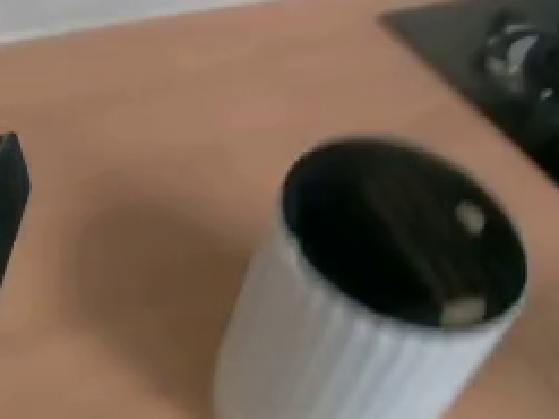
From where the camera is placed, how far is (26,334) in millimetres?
516

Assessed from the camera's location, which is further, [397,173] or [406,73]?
[406,73]

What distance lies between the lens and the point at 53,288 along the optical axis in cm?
55.0

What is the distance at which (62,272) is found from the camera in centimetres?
56.1

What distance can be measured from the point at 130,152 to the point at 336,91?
0.257 m

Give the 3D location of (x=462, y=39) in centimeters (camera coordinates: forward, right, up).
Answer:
(95.3, 23.2, 21.7)

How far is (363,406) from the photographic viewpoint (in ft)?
1.298

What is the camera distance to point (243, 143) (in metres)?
0.712

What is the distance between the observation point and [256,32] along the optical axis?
0.856 m

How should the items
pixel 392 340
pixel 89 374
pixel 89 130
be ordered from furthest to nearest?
pixel 89 130
pixel 89 374
pixel 392 340

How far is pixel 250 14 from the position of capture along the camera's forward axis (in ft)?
2.890

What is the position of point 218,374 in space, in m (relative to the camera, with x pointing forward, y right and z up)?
(0.495, -0.041, -0.109)

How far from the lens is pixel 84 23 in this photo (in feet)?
2.601

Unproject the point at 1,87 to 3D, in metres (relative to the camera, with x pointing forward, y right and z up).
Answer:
(0.689, -0.265, 0.116)

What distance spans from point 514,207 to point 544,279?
88 mm

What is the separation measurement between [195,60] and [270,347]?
45.0 cm

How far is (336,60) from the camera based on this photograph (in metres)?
0.857

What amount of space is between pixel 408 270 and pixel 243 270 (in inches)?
9.34

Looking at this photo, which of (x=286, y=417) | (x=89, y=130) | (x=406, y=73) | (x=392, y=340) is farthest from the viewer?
(x=406, y=73)

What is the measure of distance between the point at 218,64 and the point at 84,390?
407 millimetres

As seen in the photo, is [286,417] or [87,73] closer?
[286,417]

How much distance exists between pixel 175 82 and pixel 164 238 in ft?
0.688

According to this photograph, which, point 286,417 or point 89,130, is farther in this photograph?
point 89,130
